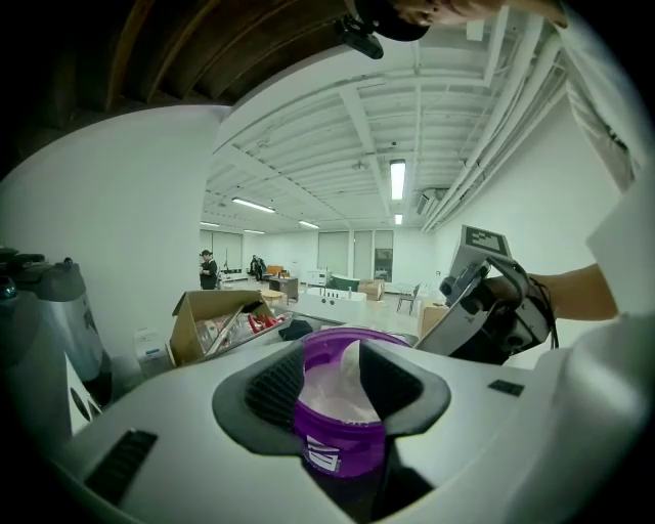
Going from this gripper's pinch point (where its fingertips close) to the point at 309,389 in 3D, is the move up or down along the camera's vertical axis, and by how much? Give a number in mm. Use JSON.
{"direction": "down", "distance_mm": 112}

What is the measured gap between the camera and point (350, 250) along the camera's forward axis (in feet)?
15.95

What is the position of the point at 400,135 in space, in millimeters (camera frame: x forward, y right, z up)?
(1464, 847, 1569)

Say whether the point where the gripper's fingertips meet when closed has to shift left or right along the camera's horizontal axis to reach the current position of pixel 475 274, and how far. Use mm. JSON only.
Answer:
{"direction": "right", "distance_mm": 153}

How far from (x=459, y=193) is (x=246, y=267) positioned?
5.86 metres

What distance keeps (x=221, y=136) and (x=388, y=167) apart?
227.4 centimetres

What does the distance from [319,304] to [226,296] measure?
257.4 centimetres

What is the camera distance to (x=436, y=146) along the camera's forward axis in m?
1.50

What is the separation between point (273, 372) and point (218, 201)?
187.94 inches

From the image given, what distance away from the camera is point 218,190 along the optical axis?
2984mm

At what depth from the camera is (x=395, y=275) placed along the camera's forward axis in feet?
15.55

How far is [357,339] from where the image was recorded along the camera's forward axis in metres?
0.23

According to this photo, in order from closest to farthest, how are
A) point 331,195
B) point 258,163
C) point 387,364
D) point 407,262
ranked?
point 387,364
point 258,163
point 331,195
point 407,262

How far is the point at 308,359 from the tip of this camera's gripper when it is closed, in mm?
137

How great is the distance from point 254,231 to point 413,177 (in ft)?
15.59

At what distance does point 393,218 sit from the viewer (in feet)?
14.00

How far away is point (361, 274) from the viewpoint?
4.97m

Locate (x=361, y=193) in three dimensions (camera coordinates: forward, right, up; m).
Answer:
(3.302, 0.701, 1.603)

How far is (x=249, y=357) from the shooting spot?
65mm

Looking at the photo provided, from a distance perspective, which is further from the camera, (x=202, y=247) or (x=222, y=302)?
(x=202, y=247)

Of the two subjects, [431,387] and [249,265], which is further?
[249,265]

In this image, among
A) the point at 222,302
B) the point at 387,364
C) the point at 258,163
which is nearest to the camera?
the point at 387,364

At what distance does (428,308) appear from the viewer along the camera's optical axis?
242.0 cm

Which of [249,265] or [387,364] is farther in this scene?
[249,265]

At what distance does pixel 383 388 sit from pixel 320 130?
2.22m

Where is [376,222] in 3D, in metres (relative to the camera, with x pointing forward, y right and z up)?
(4.560, 1.387, 1.283)

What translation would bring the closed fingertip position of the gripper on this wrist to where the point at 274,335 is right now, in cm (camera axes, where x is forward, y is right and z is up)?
(40.4, -21.1, -20.4)
